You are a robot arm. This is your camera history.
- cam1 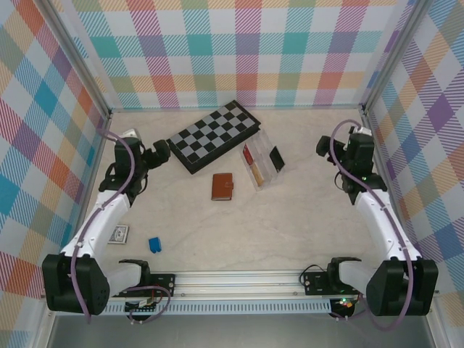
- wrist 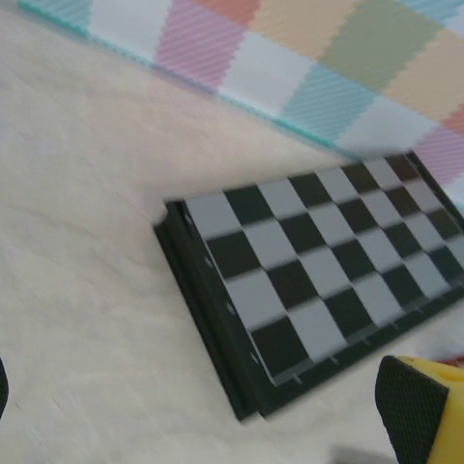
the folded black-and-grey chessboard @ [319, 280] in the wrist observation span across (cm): 17
